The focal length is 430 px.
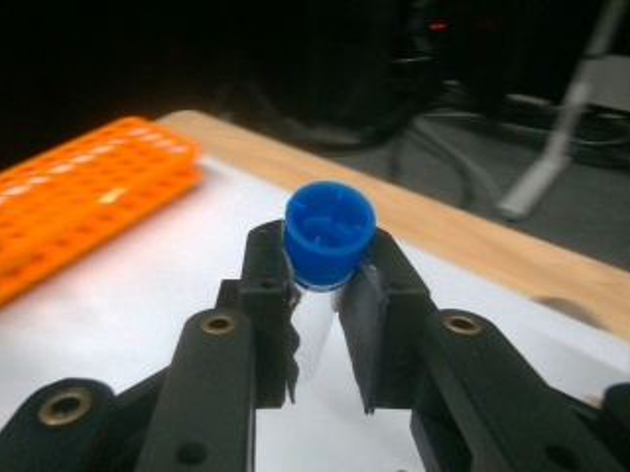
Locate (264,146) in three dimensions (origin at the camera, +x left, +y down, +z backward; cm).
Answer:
(6.6, -11.5, -54.8)

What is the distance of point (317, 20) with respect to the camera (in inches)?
55.60

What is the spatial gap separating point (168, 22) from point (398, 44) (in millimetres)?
861

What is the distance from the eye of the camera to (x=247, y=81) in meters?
1.566

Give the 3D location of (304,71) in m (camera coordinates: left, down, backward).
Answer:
(0.043, -0.583, -1.518)

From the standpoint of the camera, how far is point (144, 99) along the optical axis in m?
1.272

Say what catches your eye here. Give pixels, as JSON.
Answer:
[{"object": "clear tube", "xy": [319, 319]}]

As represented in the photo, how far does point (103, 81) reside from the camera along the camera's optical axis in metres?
1.090

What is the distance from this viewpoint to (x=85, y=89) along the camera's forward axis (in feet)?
3.404

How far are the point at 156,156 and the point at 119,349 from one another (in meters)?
0.194

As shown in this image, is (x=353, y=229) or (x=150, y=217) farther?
(x=150, y=217)

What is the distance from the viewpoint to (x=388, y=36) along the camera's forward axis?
1.420m

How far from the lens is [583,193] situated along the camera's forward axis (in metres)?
1.493

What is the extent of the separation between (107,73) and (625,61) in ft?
4.851

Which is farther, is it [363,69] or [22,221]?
[363,69]

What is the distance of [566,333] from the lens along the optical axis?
311 millimetres

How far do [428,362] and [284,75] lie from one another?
5.219 feet

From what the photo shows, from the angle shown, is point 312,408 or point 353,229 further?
point 312,408
